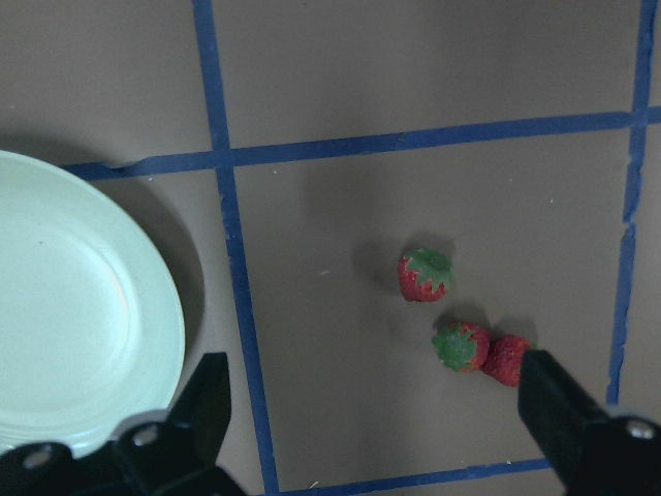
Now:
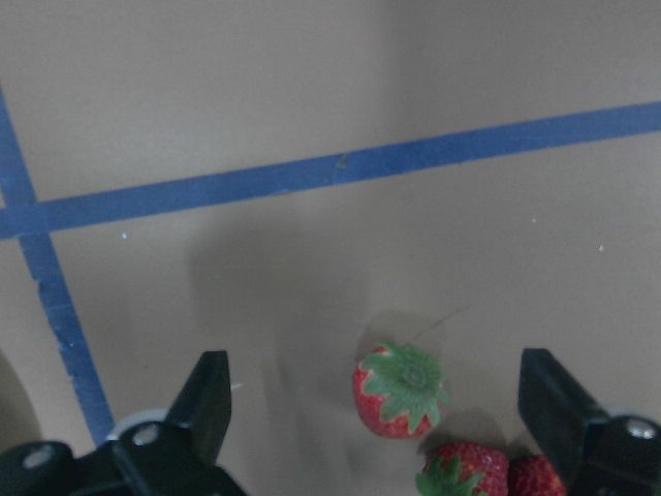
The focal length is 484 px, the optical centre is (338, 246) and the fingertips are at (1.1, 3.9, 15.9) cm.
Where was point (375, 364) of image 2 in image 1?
[414, 254]
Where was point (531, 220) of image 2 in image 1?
[509, 180]
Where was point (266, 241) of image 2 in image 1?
[354, 181]
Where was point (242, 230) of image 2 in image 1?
[341, 174]
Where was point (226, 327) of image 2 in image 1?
[326, 232]
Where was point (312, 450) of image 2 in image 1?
[366, 319]
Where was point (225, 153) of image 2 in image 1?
[336, 128]
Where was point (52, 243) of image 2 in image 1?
[234, 173]
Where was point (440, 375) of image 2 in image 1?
[452, 265]
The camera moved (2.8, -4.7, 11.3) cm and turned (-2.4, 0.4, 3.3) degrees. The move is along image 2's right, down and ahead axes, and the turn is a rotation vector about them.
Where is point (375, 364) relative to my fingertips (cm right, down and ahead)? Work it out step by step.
In image 1: (414, 254)
Lens distortion: small
With the camera's turn undone = (414, 254) rotated by (2.4, -0.4, -3.3) degrees = (410, 229)
Parallax in y = 229 - 364 = -135 px
Pixels from centre = 229 - 246 = -17 px
Depth = (focal length × move down - pixels from centre × move ahead) / parallax = (484 × (-4.7) - (-17) × 11.3) / (-135) = (-2274.8 - (-192.1)) / (-135) = -2082.7 / (-135) = 15.4 cm
Right of the camera = (x - centre x) × depth / focal length = (375 - 338) × 15.4 / 484 = 1.2 cm
Down from the camera = (y - centre y) × depth / focal length = (364 - 246) × 15.4 / 484 = 3.8 cm
From the fingertips = (right, down, depth) - fingertips = (1.2, 3.8, 15.4) - (1.1, 3.9, 15.9) = (0.1, -0.1, -0.5) cm
Would closing now pinch that exact spot? yes
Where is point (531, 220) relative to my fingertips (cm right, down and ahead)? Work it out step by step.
In image 1: (509, 180)
Lens distortion: small
With the camera's turn undone = (509, 180) rotated by (2.4, -0.4, -3.3) degrees = (502, 150)
Parallax in y = 150 - 220 = -70 px
Pixels from centre = 150 - 246 = -96 px
Depth = (focal length × move down - pixels from centre × move ahead) / parallax = (484 × (-4.7) - (-96) × 11.3) / (-70) = (-2274.8 - (-1084.8)) / (-70) = -1190 / (-70) = 17.0 cm
Right of the camera = (x - centre x) × depth / focal length = (531 - 338) × 17.0 / 484 = 6.8 cm
Down from the camera = (y - centre y) × depth / focal length = (220 - 246) × 17.0 / 484 = -0.9 cm
From the fingertips = (right, down, depth) - fingertips = (6.8, -0.9, 17.0) - (1.1, 3.9, 15.9) = (5.7, -4.8, 1.1) cm
Would closing now pinch that exact spot? no
